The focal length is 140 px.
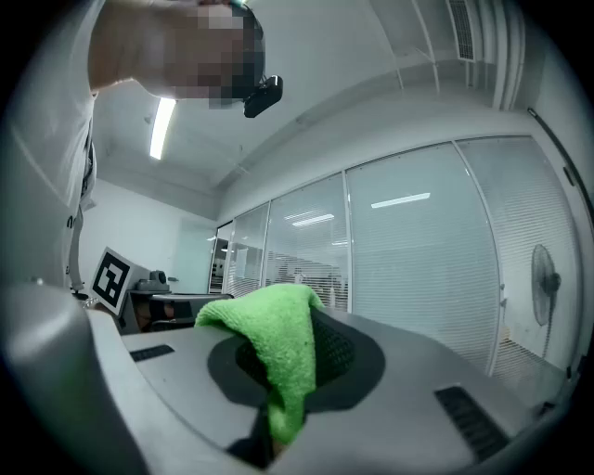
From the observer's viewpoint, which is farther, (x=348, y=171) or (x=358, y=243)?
(x=348, y=171)

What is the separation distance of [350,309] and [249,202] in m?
2.170

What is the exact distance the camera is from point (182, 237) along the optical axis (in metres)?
2.455

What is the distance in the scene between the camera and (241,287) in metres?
1.878

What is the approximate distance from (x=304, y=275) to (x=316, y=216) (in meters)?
0.588

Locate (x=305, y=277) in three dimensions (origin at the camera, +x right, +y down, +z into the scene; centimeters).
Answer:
(6.2, 38.2, 129.9)

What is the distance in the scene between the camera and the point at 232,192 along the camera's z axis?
9.636 feet

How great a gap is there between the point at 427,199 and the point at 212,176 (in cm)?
376.5

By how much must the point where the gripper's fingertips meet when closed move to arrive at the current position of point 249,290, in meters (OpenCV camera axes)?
(-0.664, 0.660, 1.647)

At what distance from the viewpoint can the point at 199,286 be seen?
258.7cm

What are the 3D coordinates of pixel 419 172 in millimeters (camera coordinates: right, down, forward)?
(964, -525, 853)

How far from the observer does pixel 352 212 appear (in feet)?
3.816

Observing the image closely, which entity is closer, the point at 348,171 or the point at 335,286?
the point at 335,286

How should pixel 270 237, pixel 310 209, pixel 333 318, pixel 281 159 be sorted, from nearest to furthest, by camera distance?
pixel 333 318, pixel 310 209, pixel 270 237, pixel 281 159

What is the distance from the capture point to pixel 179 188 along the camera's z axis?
2440 millimetres

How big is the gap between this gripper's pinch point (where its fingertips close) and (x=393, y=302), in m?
1.043

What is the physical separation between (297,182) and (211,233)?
2503mm

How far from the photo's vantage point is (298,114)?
1.586m

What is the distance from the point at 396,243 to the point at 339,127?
1.553m

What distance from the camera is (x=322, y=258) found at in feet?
4.080

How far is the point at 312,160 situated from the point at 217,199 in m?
2.710

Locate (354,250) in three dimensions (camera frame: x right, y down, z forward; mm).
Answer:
(441, 107, 1081)

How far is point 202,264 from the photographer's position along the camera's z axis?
2.735 meters

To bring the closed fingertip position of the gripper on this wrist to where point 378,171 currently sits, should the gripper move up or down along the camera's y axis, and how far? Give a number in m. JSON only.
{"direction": "up", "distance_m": 0.645}

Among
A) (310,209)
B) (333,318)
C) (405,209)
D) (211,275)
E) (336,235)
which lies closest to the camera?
(333,318)

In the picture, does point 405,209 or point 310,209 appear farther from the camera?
point 310,209

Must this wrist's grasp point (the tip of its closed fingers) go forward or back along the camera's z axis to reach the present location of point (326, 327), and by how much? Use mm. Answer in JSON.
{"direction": "back", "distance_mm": 28}
